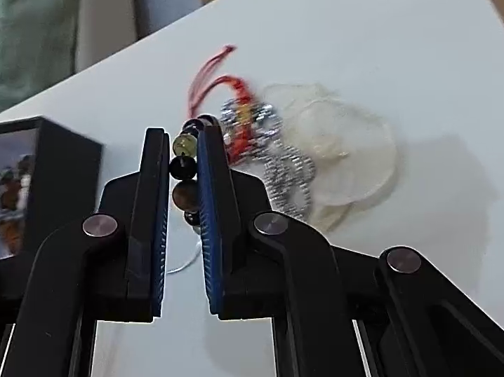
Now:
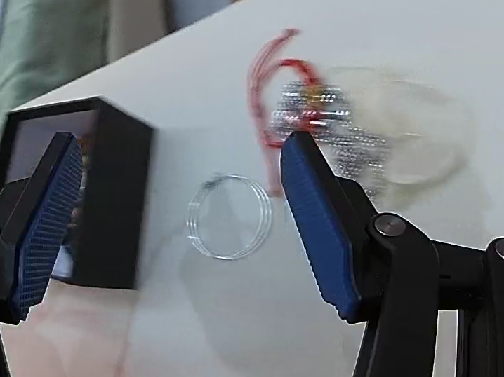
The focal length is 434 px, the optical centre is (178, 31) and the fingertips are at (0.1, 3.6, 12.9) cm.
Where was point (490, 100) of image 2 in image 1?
[423, 119]
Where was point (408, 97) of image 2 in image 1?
[338, 115]
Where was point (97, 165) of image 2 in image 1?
[37, 183]
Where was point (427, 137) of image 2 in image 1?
[356, 157]
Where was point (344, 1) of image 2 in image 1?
[281, 16]
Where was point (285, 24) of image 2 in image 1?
[226, 40]
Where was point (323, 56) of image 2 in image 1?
[259, 74]
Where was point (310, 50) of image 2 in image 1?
[245, 68]
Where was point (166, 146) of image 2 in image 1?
[111, 162]
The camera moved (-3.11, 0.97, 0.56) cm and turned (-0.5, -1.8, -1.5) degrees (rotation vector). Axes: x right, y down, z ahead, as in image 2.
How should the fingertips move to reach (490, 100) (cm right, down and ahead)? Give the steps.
Match in image 1: (423, 119)
Lens distortion: too large to triangulate
Depth ≈ 17.0 cm
Right of the camera ≈ 15.3 cm
Down from the camera ≈ 3.4 cm
Offset = (right, down, depth) − fingertips = (15.3, 3.4, 17.0) − (0.1, 3.6, 12.9) = (15.2, -0.2, 4.1) cm
Would closing now pinch that exact spot? no
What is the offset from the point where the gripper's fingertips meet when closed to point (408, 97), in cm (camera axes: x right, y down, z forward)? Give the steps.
Match in image 1: (338, 115)
Lens distortion: too large to triangulate
Depth ≈ 20.0 cm
Right of the camera ≈ 11.9 cm
Down from the camera ≈ 3.4 cm
Offset = (right, down, depth) − fingertips = (11.9, 3.4, 20.0) − (0.1, 3.6, 12.9) = (11.8, -0.2, 7.1) cm
Would closing now pinch that exact spot? no
